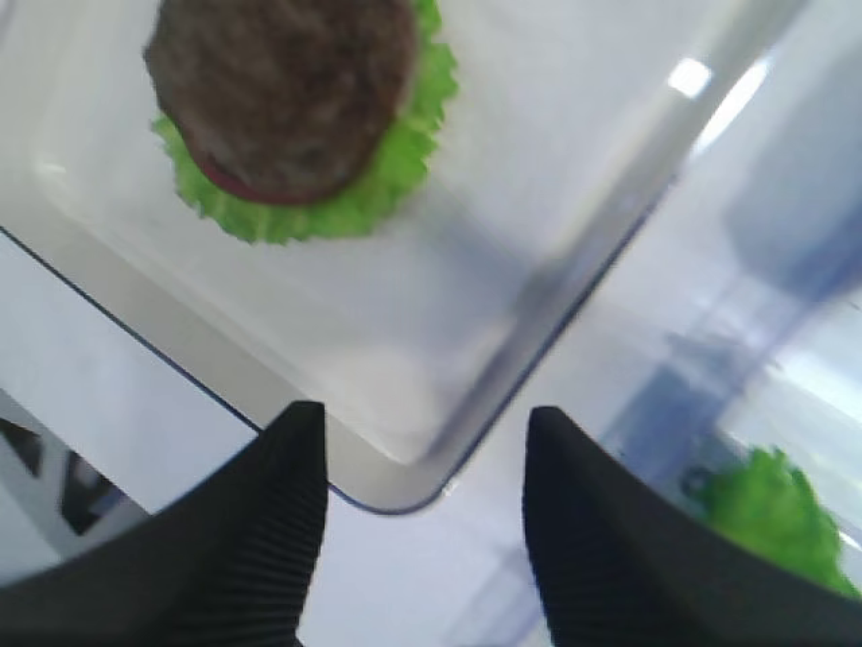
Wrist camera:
- the meat patty L-R distance from jaws: 47 mm to the left
- end effector lateral offset to the lettuce seen at 396,171: 11 mm to the left
- Image vertical correction to aim the fingers at the lettuce seen at 396,171: up
- TCP approach offset of the meat patty: 110 mm
- Image vertical correction to aim the fingers at the meat patty: up
- axial distance tip to the lettuce seen at 396,171: 113 mm
